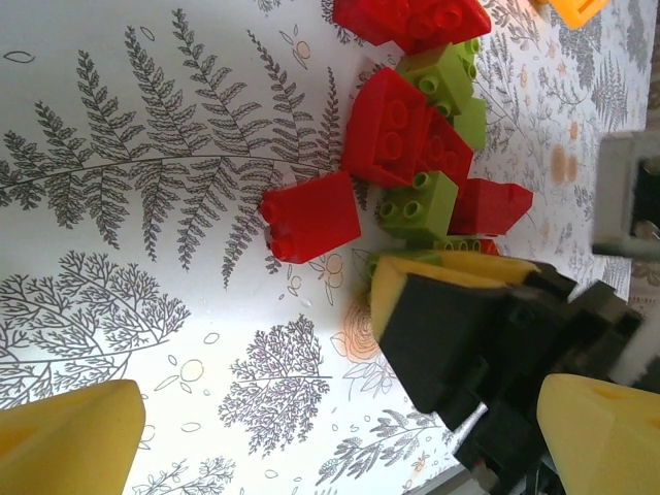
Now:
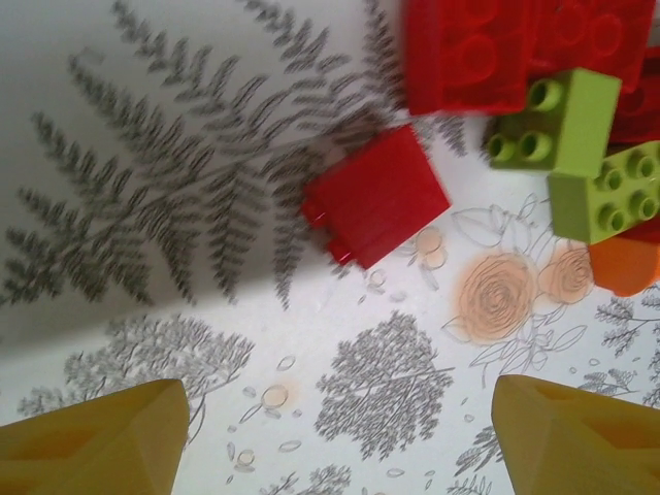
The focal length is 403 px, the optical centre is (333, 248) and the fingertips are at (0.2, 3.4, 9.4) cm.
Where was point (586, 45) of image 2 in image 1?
[442, 164]
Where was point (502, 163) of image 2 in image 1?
[390, 219]
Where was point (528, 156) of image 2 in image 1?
[410, 215]
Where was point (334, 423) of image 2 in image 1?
[234, 409]
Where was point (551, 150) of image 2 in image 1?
[424, 213]
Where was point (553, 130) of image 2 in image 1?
[425, 203]
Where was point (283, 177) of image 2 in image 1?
[252, 179]
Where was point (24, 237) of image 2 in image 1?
[22, 144]
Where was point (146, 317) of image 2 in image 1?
[106, 258]
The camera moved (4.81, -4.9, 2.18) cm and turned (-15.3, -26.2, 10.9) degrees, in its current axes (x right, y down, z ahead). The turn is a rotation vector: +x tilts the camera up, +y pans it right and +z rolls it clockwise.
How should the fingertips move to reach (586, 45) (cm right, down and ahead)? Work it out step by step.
In image 1: (442, 164)
Lens distortion: small
Corrected for the turn = (442, 164) rotated by (15.3, 26.2, -10.9) degrees = (679, -57)
Shift in y = -57 - 45 = -102 px
Pixels from centre = -57 - 248 = -305 px
Depth = (focal length * move down - pixels from centre * move ahead) / shift = (403 * (-4.9) - (-305) * 2.18) / (-102) = (-1974.7 - (-664.9)) / (-102) = -1309.8 / (-102) = 12.8 cm
Right of the camera: about 8.2 cm
Down from the camera: about -6.6 cm
From the fingertips = (right, down, depth) - fingertips = (8.2, -6.6, 12.8) - (0.2, 3.4, 9.4) = (8.0, -10.0, 3.4) cm
Between the fingers? no
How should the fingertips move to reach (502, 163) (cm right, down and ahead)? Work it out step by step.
In image 1: (390, 219)
Lens distortion: small
Corrected for the turn = (390, 219) rotated by (15.3, 26.2, -10.9) degrees = (598, 52)
Shift in y = 52 - 163 = -111 px
Pixels from centre = 52 - 248 = -196 px
Depth = (focal length * move down - pixels from centre * move ahead) / shift = (403 * (-4.9) - (-196) * 2.18) / (-111) = (-1974.7 - (-427.28)) / (-111) = -1547.42 / (-111) = 13.9 cm
Right of the camera = (x - centre x) * depth / focal length = (502 - 333) * 13.9 / 403 = 5.8 cm
Down from the camera = (y - centre y) * depth / focal length = (163 - 248) * 13.9 / 403 = -2.9 cm
From the fingertips = (right, down, depth) - fingertips = (5.8, -2.9, 13.9) - (0.2, 3.4, 9.4) = (5.6, -6.3, 4.5) cm
Between the fingers? no
